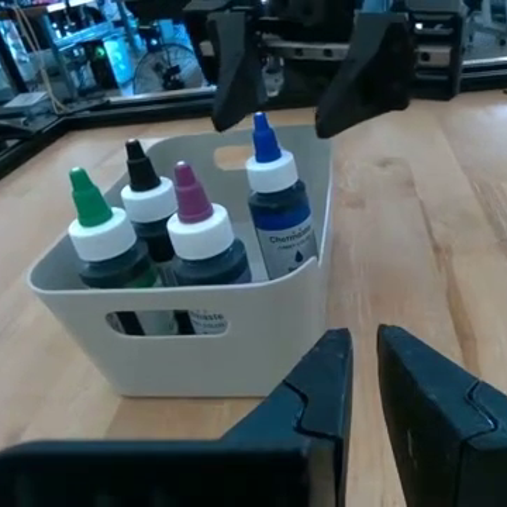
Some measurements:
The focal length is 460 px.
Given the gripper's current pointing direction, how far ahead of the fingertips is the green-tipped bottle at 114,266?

10.4 centimeters

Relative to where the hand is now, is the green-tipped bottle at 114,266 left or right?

left

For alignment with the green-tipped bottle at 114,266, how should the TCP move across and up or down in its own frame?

left: 10.6 centimeters, down: 2.2 centimeters

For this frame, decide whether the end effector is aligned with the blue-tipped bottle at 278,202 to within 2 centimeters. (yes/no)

no

